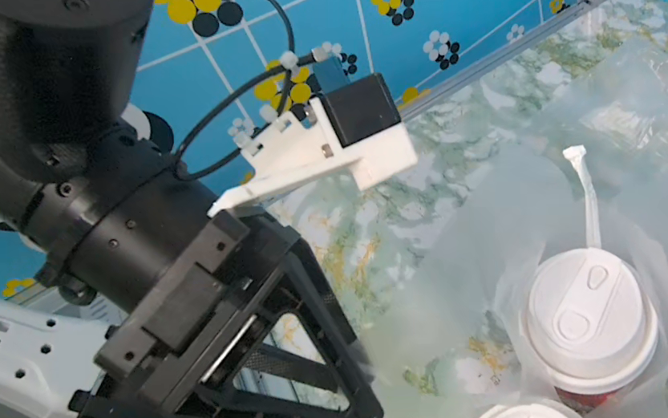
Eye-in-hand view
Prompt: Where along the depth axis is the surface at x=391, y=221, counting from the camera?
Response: Approx. 64.2 cm.

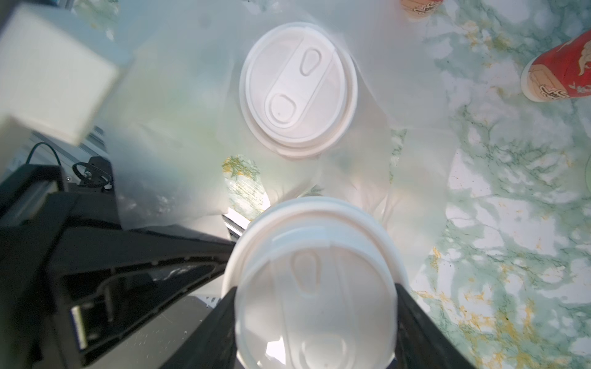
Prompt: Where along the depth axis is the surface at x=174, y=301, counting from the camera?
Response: Approx. 11.9 cm.

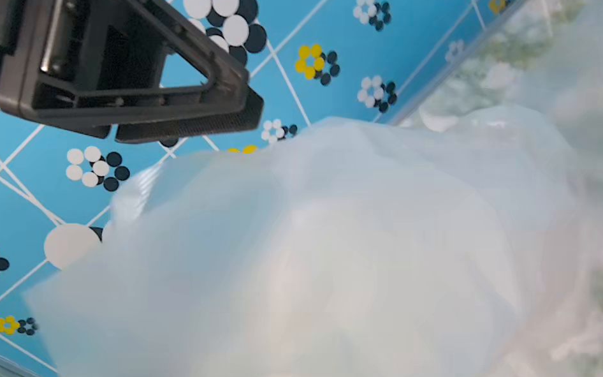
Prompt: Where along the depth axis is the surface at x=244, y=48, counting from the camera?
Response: Approx. 57.5 cm.

